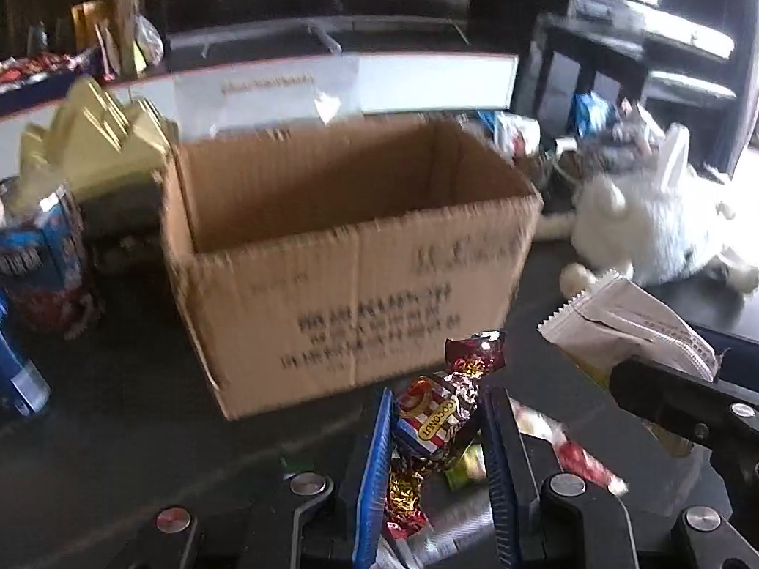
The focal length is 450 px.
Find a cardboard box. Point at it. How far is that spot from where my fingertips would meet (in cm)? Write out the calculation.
Where the fingertips would meet: at (435, 404), depth: about 13.1 cm
Cardboard box: at (325, 256), depth: about 23.5 cm
Forward = object depth - fingertip depth = 23.5 - 13.1 = 10.4 cm
Right of the fingertips: about -5.9 cm
Down from the fingertips: about -5.1 cm
Straight-line distance = sqrt(forward^2 + right^2 + down^2) = sqrt(10.4^2 + (-5.9)^2 + (-5.1)^2) = 13.0 cm
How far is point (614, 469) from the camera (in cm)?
30.6
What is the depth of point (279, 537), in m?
0.065
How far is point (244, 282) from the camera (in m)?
0.221
